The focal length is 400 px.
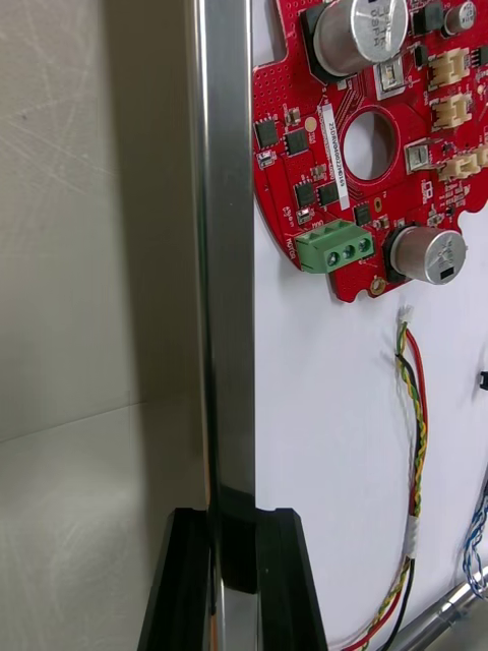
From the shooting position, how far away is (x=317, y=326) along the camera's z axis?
14.0 cm

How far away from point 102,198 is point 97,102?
2.0cm

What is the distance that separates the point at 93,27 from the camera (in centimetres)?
8.0

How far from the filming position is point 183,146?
9.6 cm

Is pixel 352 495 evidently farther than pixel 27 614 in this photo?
Yes

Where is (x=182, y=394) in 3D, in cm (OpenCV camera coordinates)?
(-1.5, 2.0, 11.4)

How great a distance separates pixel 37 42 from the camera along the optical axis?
76 mm

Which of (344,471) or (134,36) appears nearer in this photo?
(134,36)

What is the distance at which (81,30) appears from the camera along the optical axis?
0.260 feet

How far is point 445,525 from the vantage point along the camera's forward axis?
0.236m

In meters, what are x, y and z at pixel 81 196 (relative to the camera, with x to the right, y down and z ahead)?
(-0.033, -0.028, 0.087)

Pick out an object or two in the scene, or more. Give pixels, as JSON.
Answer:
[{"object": "metal tray", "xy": [226, 253]}, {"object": "round red circuit board", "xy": [305, 153]}]

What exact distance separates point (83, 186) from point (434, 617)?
1.029 ft

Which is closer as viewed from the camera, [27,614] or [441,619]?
[27,614]

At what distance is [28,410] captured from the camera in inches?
3.62

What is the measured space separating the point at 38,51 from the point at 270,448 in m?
0.131

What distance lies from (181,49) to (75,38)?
0.023m

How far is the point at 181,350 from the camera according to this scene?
0.361 ft
